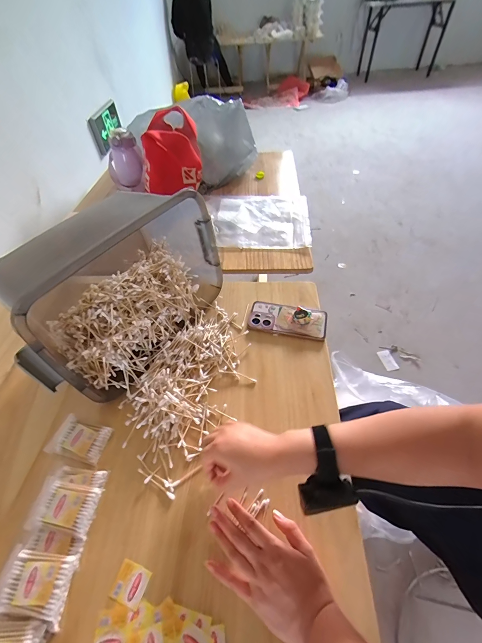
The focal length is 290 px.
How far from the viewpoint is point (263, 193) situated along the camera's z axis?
3.394ft

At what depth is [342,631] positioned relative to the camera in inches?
12.11

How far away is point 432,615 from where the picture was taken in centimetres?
72.0

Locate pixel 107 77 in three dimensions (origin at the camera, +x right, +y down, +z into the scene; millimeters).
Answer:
(-706, -1289, 1532)

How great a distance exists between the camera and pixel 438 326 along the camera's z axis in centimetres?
131.9

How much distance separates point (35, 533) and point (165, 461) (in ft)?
0.608

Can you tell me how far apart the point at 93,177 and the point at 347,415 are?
4.677ft

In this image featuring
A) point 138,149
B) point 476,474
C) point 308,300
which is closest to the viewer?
point 476,474

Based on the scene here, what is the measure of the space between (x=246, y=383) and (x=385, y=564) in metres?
0.683

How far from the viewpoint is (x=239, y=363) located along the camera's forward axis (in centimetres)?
56.4

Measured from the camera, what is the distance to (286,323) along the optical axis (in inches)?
24.21

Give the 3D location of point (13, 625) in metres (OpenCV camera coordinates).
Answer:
(-0.262, 0.350, 0.333)

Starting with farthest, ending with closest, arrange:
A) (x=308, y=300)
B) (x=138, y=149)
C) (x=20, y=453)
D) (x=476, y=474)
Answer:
(x=138, y=149) > (x=308, y=300) > (x=20, y=453) > (x=476, y=474)

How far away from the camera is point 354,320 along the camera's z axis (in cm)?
132.5

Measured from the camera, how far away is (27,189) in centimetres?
91.4

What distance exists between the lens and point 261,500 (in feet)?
1.381

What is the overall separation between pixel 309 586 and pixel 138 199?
2.071 feet

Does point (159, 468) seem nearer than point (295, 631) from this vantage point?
No

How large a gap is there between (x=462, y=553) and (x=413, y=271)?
1461 millimetres

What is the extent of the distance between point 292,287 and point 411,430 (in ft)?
1.417

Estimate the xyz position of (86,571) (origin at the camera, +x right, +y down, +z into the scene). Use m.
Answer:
(-0.211, 0.341, 0.395)

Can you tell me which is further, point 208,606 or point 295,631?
point 208,606
